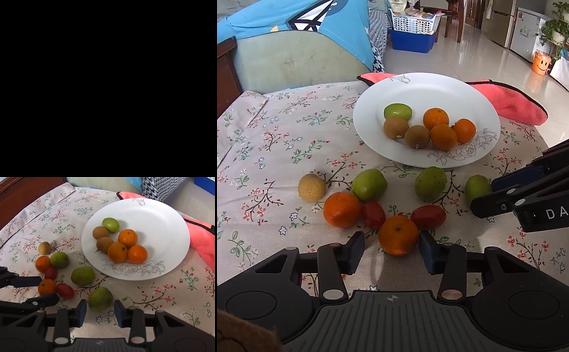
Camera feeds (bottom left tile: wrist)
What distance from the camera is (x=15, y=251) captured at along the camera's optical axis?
277mm

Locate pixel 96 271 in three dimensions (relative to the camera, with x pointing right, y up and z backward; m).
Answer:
(-0.018, -0.011, -0.207)

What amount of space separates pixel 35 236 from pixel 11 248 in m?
0.087

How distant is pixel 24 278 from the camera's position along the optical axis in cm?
17.1

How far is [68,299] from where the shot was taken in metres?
0.188

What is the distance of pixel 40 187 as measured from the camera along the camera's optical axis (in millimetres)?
371

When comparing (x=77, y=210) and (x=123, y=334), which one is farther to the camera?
(x=77, y=210)

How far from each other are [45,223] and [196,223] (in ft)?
1.192

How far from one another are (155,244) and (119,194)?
6.92 inches

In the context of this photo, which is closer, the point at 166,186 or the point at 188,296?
the point at 188,296

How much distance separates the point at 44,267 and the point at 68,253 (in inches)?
2.17

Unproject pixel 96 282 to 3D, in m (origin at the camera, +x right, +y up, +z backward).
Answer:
(-0.017, -0.028, -0.197)

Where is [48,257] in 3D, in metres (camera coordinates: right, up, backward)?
(-0.119, 0.015, -0.244)

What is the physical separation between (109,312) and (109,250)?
0.091 meters

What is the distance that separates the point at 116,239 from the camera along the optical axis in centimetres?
23.6

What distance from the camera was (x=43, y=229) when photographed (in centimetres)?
30.7

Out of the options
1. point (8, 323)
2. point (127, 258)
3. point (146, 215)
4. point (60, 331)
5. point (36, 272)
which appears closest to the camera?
point (60, 331)

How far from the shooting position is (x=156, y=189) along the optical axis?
400 millimetres

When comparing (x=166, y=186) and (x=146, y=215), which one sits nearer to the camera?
(x=146, y=215)

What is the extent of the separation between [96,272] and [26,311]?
0.120 m

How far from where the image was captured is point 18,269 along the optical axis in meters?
0.242

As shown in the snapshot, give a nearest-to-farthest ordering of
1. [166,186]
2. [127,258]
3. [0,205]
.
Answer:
[127,258], [0,205], [166,186]

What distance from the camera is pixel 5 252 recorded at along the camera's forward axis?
0.294 metres
